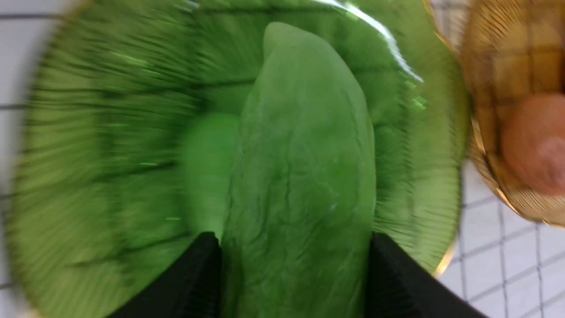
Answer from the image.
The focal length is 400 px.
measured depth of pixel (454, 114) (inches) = 10.1
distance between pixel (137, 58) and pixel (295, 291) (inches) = 5.9
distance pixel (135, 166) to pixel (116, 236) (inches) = 1.4
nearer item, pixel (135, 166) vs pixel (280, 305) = pixel (280, 305)
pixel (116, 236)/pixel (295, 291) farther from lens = pixel (116, 236)
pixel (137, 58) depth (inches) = 7.7
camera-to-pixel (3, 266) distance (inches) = 7.1
